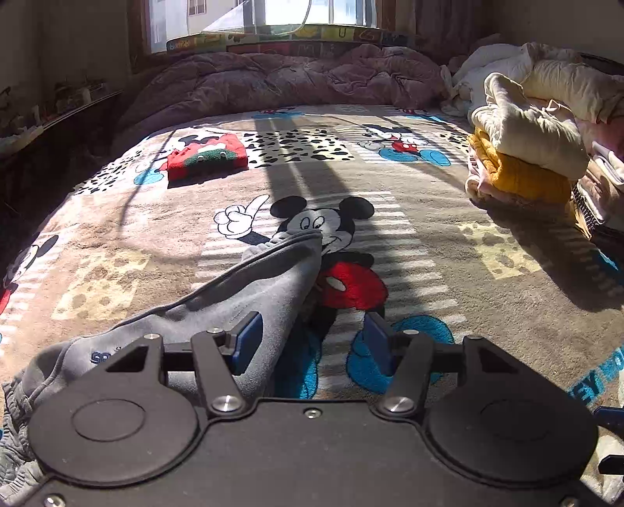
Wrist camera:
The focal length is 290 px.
Quick one: depth of the Mickey Mouse blanket at (448, 242) (centimeters)?
Answer: 38.7
Between the Mickey Mouse blanket at (448, 242) and the crumpled purple quilt at (281, 77), how far is it (centimeters)?
Answer: 117.4
I'd like the distance from the camera to the crumpled purple quilt at (281, 77). Answer in centimeters.
Answer: 118.0
Does the point at (222, 399) sit beyond the 3 centimetres mark from the camera?
Answer: yes
Tell me how far into the scene the point at (437, 104) sits, measured from the camera. Answer in centimeters.
Answer: 120.5
Now determine: the point at (396, 42) or the point at (458, 98), which is farther from the camera?
Answer: point at (396, 42)
